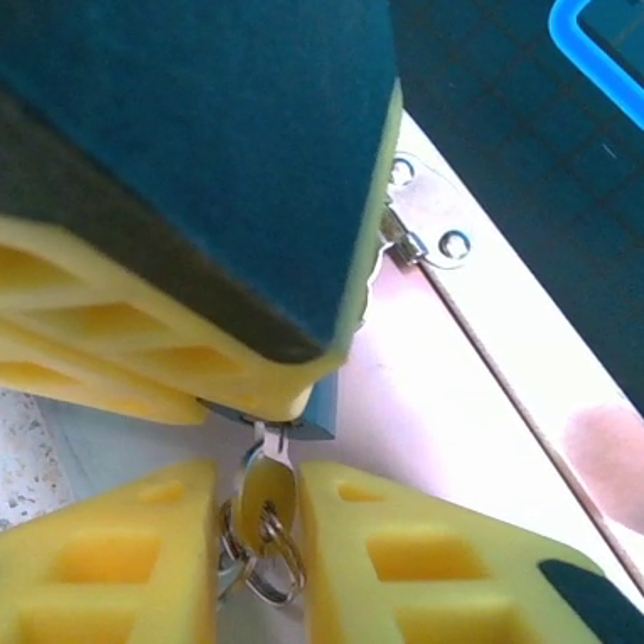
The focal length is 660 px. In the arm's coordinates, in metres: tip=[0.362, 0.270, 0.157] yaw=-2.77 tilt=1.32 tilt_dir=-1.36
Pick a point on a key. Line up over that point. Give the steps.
Key: at (263, 498)
Where the gripper would land: (258, 491)
Offset right in the image ≈ -0.004 m
Offset up in the image ≈ -0.004 m
Image right, in the arm's axes = (cos(yaw), sin(yaw)) = (cos(-2.77), sin(-2.77)) = (-0.932, -0.363)
Image up, in the arm's axes = (-sin(yaw), cos(yaw)) = (0.363, -0.932)
Move = offset right × image right + offset up × image up = -0.004 × (-0.932, -0.363) + (-0.004) × (0.363, -0.932) = (0.002, 0.005) m
Goal = tip + move = (0.362, 0.270) + (0.002, 0.005) = (0.364, 0.275) m
Length of the move = √(0.002² + 0.005²) = 0.005 m
Lined up before moving (within 0.02 m)? 0.005 < 0.02, so yes
